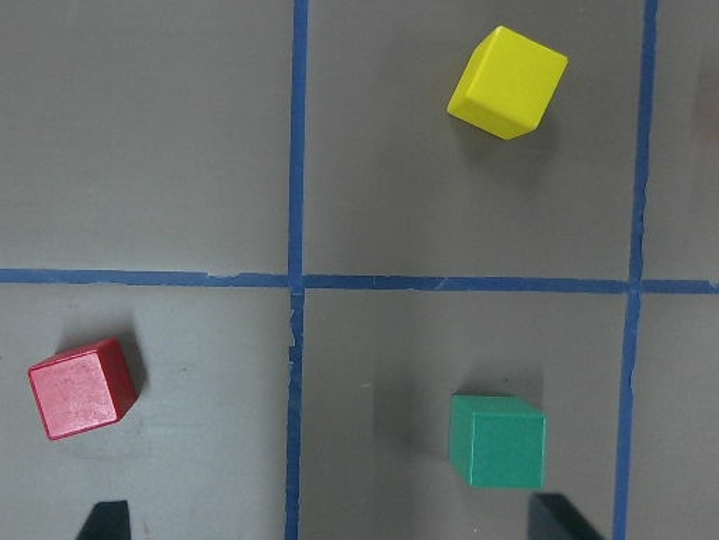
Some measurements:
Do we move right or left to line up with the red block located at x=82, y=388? left
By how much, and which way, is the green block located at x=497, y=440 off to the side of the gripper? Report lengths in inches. right: 5.2
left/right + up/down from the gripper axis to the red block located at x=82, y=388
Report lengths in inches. left: 5.4; down: 1.6
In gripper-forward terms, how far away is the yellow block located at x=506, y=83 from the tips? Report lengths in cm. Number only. 26.9
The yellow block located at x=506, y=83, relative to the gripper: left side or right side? right
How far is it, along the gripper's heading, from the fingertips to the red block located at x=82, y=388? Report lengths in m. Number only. 0.251
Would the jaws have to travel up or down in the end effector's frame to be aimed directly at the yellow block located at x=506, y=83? up
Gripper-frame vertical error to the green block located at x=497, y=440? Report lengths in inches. down: 3.0
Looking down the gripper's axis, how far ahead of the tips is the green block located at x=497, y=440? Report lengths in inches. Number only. 10.1
